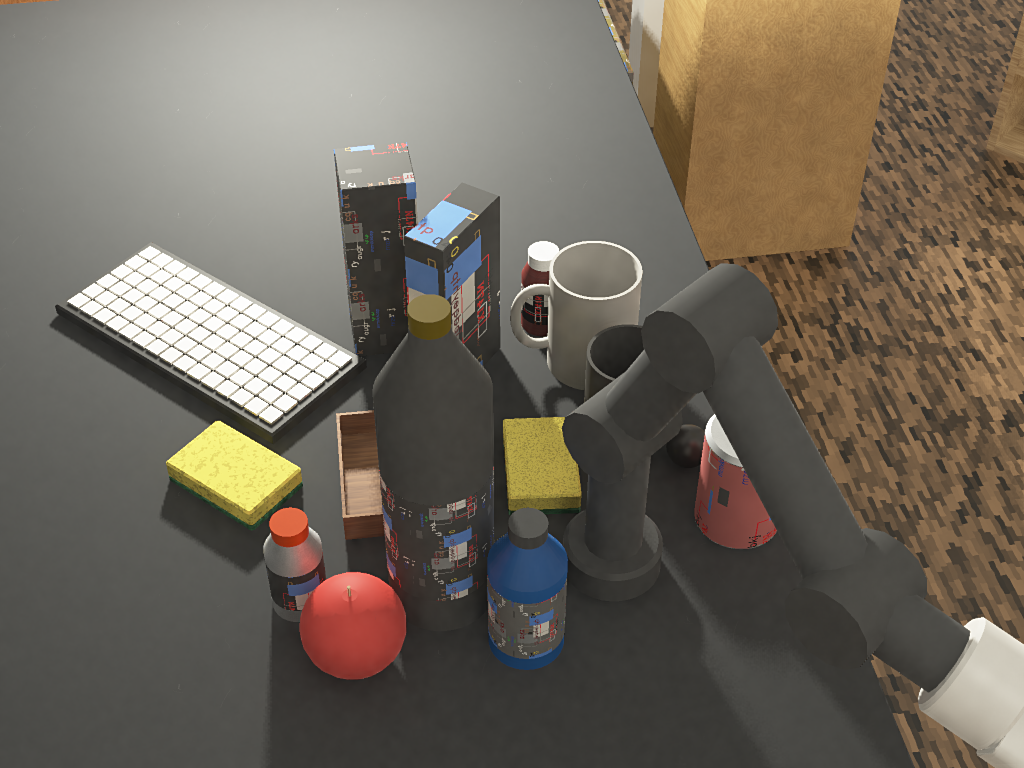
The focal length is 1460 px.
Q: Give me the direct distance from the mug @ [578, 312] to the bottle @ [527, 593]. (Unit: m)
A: 0.33 m
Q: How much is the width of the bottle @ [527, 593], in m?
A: 0.06 m
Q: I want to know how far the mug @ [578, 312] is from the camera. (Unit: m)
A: 1.33 m
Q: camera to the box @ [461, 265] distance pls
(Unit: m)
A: 1.29 m
